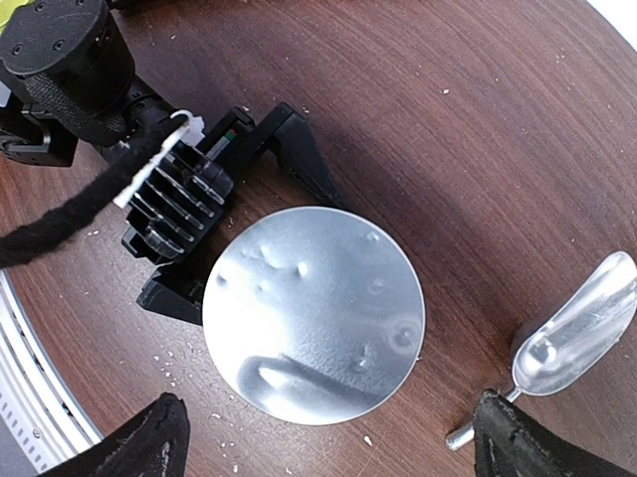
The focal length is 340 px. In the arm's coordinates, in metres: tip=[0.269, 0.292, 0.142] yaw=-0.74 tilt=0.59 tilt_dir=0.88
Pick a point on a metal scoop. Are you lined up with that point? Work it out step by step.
Metal scoop: at (551, 358)
Going straight down, the gripper lands at: (331, 392)
Offset right in the image ≈ 0.156 m
Offset up in the image ≈ -0.018 m (as if seen from straight overhead; perspective puts the point's pixel above the landing spot)
Image right, in the arm's axes = (cos(yaw), sin(yaw)) = (cos(-0.74), sin(-0.74)) = (0.738, -0.674)
Image up, in the arm's axes = (-sin(yaw), cos(yaw)) = (0.674, 0.738)
Move = offset right * image right + offset up * image up = 0.156 * (0.738, -0.674) + (-0.018) * (0.674, 0.738) = (0.103, -0.118) m
Goal = tip + move = (0.269, 0.292) + (0.103, -0.118) = (0.372, 0.174) m
Length of the move = sqrt(0.103^2 + (-0.118)^2) = 0.157 m
Lined up (within 0.02 m)? 0.157 >= 0.02, so no
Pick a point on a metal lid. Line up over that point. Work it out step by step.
Metal lid: at (315, 302)
Going straight down, the gripper lands at: (331, 392)
Offset right in the image ≈ -0.005 m
Offset up in the image ≈ 0.035 m
Image right, in the arm's axes = (cos(yaw), sin(yaw)) = (cos(-0.74), sin(-0.74)) = (0.738, -0.674)
Image up, in the arm's axes = (-sin(yaw), cos(yaw)) = (0.674, 0.738)
Move = offset right * image right + offset up * image up = -0.005 * (0.738, -0.674) + 0.035 * (0.674, 0.738) = (0.020, 0.029) m
Goal = tip + move = (0.269, 0.292) + (0.020, 0.029) = (0.289, 0.321) m
Length of the move = sqrt(0.020^2 + 0.029^2) = 0.035 m
Lined up to begin with (within 0.02 m)? 0.035 >= 0.02, so no
